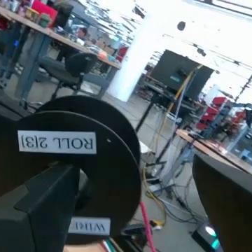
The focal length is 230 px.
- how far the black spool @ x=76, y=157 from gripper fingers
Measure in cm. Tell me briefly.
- The gap between the jaw tips and the black spool @ x=76, y=157 is about 3.2 centimetres.
